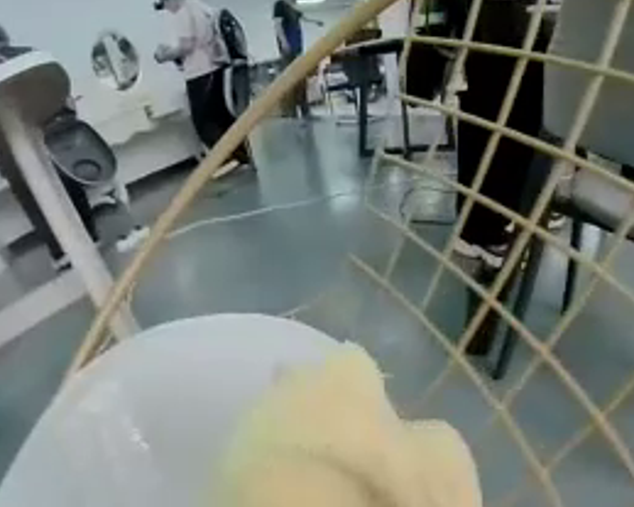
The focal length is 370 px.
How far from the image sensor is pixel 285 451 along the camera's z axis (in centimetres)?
7.7

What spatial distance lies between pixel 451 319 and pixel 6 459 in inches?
55.10

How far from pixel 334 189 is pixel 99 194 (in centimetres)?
219.7

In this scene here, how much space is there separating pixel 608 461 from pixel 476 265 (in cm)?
78.8

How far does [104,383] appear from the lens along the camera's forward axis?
0.793ft

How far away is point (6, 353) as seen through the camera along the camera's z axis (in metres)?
1.262

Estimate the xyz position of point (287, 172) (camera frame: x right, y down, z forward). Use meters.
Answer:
(-0.216, -0.613, 2.858)

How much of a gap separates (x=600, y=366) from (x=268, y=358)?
0.970 metres

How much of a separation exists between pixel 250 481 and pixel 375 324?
3.404ft

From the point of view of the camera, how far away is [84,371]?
0.259 m

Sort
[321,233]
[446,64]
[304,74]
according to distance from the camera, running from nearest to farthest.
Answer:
[304,74] < [446,64] < [321,233]

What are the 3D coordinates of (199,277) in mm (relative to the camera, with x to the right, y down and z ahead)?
(-504, 91, 1549)

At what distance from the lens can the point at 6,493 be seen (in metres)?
0.173

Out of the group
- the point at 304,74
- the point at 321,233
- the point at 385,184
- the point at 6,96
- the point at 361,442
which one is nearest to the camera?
the point at 361,442

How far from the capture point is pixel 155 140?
3449mm

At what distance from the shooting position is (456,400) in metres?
0.773

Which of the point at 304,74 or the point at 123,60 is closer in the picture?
the point at 304,74

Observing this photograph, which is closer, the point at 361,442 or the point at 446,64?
the point at 361,442

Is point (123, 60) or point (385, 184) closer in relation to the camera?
point (385, 184)

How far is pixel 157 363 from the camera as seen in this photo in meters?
0.246

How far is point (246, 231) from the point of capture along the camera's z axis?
1.927 m

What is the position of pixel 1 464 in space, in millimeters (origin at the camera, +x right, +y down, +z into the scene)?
(-936, 547, 727)

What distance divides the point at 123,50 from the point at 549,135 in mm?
3732
